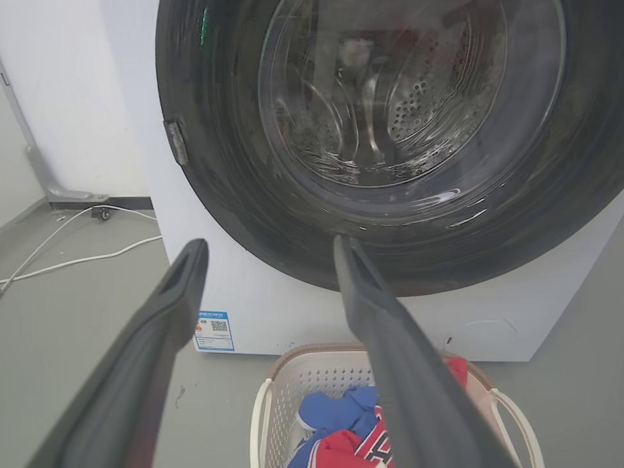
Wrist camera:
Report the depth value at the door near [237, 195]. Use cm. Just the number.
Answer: 36.0
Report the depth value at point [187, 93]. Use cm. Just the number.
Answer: 29.4
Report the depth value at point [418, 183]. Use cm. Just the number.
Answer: 43.0
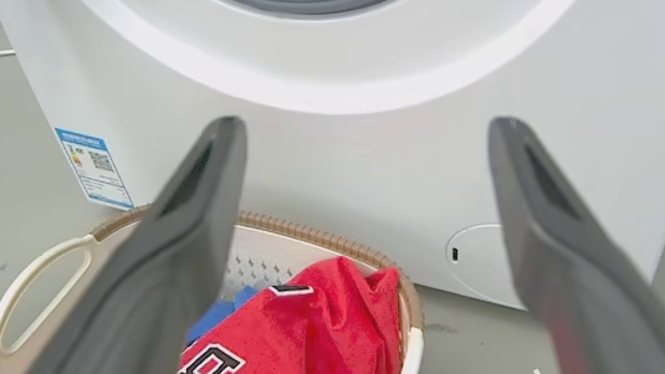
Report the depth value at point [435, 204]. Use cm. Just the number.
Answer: 52.2
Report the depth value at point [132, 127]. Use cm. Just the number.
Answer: 61.0
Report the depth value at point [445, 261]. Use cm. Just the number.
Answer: 57.1
